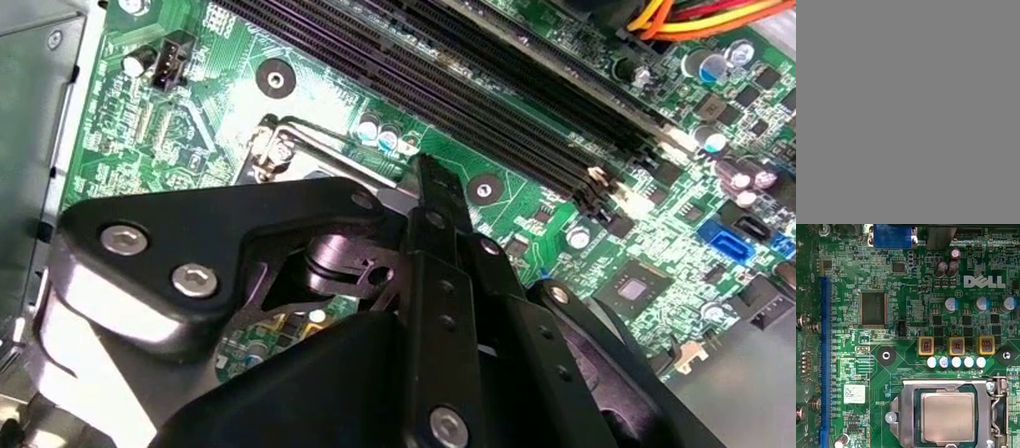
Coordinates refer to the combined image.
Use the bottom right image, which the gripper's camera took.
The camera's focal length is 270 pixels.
Measure the width of the cpu seen at column 948, row 417 from the image.
Answer: About 31 mm
From where this photo was taken, how far away is the cpu seen at column 948, row 417?
Answer: About 161 mm
